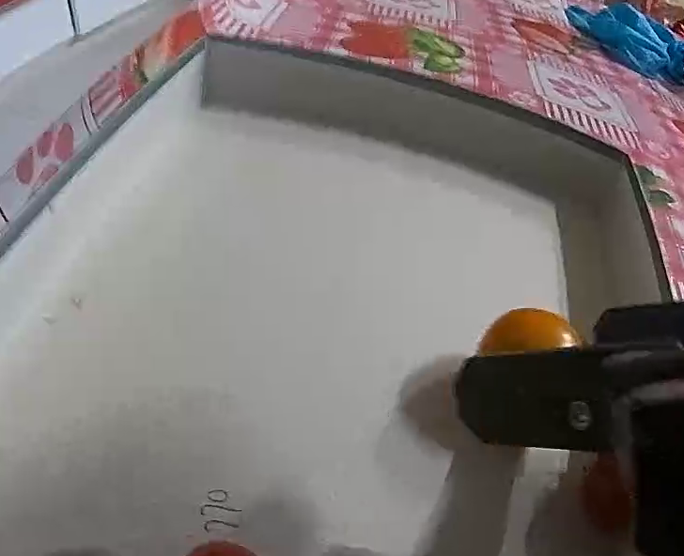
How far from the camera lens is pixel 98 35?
165.8 centimetres

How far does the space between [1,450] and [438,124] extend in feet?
0.755

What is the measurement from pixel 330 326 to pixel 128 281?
0.071m

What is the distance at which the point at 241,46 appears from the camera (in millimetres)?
268

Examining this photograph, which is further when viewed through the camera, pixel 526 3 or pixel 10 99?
pixel 10 99

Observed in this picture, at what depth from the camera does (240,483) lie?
0.476 ft

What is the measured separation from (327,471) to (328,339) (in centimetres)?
4.7

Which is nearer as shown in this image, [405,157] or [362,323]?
[362,323]

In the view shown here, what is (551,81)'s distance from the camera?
1.280 ft

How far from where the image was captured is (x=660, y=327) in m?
0.151

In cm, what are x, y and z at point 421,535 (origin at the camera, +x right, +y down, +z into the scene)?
(2.3, 6.7, 14.3)

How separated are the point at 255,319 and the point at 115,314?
1.83 inches

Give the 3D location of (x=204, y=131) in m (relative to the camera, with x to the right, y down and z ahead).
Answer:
(-0.062, -0.072, 0.266)

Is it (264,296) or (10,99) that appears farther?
(10,99)

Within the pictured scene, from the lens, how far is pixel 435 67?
36.7 centimetres

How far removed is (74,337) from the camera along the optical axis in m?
0.171

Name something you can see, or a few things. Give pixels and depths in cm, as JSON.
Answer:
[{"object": "orange", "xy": [528, 332], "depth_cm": 15.3}, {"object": "large white shallow box", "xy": [594, 165], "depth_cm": 26.0}]

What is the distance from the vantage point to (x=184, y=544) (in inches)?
5.13
